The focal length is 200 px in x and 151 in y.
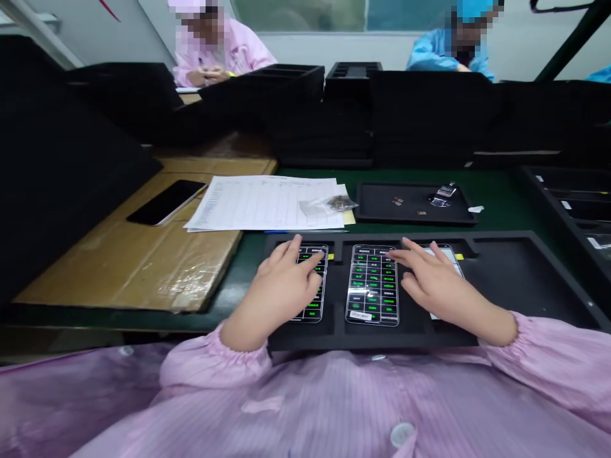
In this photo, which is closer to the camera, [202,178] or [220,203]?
[220,203]

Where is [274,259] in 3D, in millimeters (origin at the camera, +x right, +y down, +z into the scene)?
(-38, 53, 280)

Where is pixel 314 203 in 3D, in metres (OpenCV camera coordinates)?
(0.023, -0.076, 0.456)

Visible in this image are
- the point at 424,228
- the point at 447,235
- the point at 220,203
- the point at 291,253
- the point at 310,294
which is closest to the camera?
the point at 310,294

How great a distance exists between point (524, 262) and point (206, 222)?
0.59 m

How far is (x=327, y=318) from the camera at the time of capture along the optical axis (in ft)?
0.92

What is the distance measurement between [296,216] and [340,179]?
192 millimetres

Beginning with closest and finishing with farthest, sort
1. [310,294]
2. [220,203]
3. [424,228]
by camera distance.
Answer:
[310,294] → [424,228] → [220,203]

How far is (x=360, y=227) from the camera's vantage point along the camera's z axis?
0.40 m

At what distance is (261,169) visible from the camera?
53.9 cm

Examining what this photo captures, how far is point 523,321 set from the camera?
0.561 ft

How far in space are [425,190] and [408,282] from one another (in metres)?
0.33

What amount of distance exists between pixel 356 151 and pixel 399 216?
27.4cm

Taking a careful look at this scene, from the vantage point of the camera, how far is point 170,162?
2.031 ft

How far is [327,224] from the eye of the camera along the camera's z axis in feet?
1.36

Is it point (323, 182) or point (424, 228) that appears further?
point (323, 182)

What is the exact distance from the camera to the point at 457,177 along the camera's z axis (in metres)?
0.46

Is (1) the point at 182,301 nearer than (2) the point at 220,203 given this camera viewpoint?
Yes

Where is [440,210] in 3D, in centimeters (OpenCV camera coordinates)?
(28.7, -5.2, 38.4)

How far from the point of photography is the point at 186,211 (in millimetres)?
471

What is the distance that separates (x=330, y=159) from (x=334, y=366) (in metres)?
0.55

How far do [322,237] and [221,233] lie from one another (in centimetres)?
19.6

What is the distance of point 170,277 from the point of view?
0.38 m
